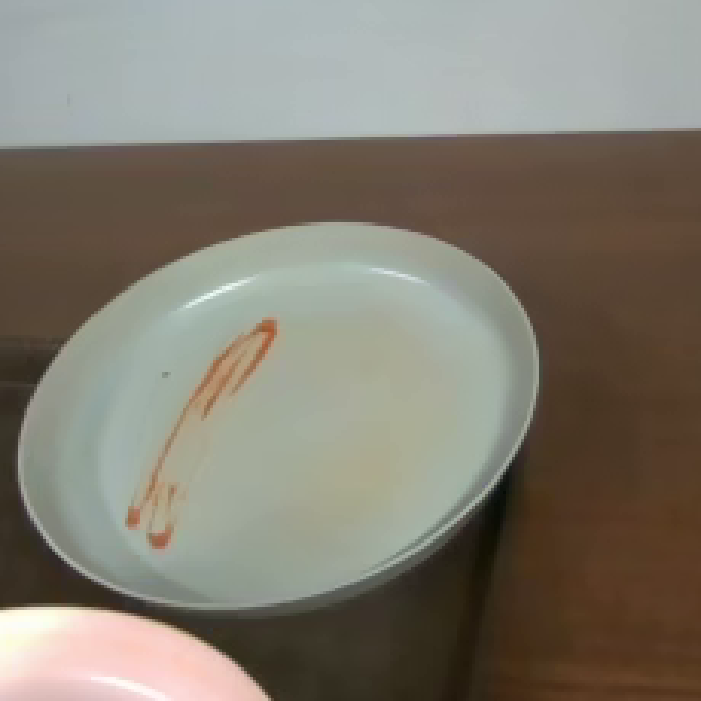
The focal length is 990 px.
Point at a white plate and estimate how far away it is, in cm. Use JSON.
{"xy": [278, 419], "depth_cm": 38.4}
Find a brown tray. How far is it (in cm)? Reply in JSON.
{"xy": [358, 662], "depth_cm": 28.9}
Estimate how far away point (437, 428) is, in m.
0.372
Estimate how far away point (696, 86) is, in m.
0.593
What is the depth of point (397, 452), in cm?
36.4
